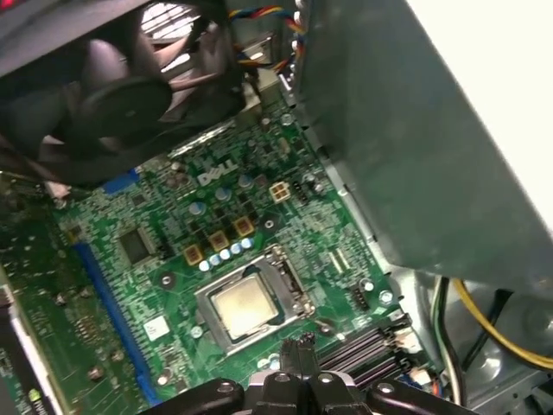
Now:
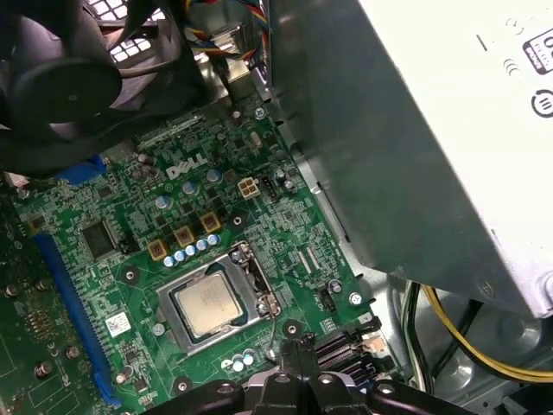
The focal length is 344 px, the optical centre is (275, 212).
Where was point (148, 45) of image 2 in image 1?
[187, 58]
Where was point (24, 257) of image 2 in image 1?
[68, 265]
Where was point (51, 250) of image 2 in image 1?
[90, 258]
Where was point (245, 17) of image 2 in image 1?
[277, 28]
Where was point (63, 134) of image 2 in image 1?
[110, 146]
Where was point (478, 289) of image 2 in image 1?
[530, 283]
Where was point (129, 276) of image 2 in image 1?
[165, 281]
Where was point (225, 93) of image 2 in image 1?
[257, 102]
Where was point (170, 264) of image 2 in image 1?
[206, 268]
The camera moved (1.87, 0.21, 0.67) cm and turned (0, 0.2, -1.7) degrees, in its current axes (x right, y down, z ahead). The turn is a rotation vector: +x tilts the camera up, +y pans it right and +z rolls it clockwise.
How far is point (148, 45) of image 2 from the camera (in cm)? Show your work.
Same point in image 1: (187, 58)
Lens distortion: small
Without the rotation = (187, 58) rotated by (0, -0.2, 1.7) degrees = (190, 55)
Parallax in x = 190 − 148 = 42 px
Pixels from centre = 190 − 275 = -85 px
Depth = (focal length × move right − pixels from centre × move ahead) / parallax = (344 × 1.87 − (-85) × 0.67) / 42 = (643.28 − (-56.95)) / 42 = 700.23 / 42 = 16.7 cm
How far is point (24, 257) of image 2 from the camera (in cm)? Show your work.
Same point in image 1: (68, 265)
Lens distortion: small
Without the rotation = (68, 265) rotated by (0, -0.2, 1.7) degrees = (65, 259)
Parallax in x = 65 − 24 = 41 px
Pixels from centre = 65 − 275 = -210 px
Depth = (focal length × move right − pixels from centre × move ahead) / parallax = (344 × 1.87 − (-210) × 0.67) / 41 = (643.28 − (-140.7)) / 41 = 783.98 / 41 = 19.1 cm
